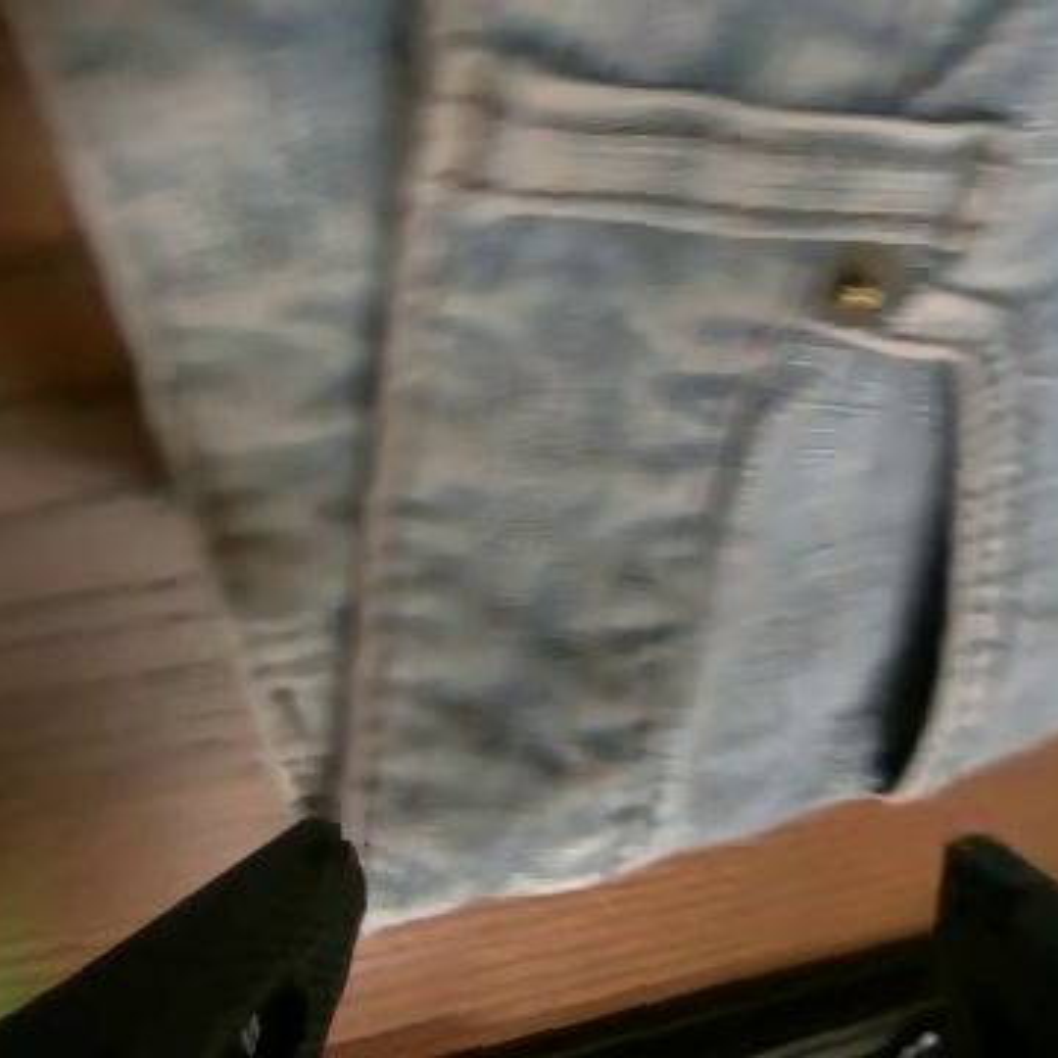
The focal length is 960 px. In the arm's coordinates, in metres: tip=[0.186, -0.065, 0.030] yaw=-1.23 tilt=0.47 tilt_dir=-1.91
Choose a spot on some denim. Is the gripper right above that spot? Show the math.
Denim: at (598, 495)
Where the gripper would land: (520, 564)
Offset right in the image ≈ 0.011 m
Offset up in the image ≈ 0.008 m
Image right, in the arm's axes = (cos(yaw), sin(yaw)) = (cos(-1.23), sin(-1.23)) = (0.334, -0.942)
Image up, in the arm's axes = (-sin(yaw), cos(yaw)) = (0.942, 0.334)
Move = offset right × image right + offset up × image up = 0.011 × (0.334, -0.942) + 0.008 × (0.942, 0.334) = (0.011, -0.008) m
Goal = tip + move = (0.186, -0.065) + (0.011, -0.008) = (0.197, -0.073) m
Distance to move = √(0.011² + (-0.008)²) = 0.014 m
Lined up (within 0.02 m)? 0.014 < 0.02, so yes
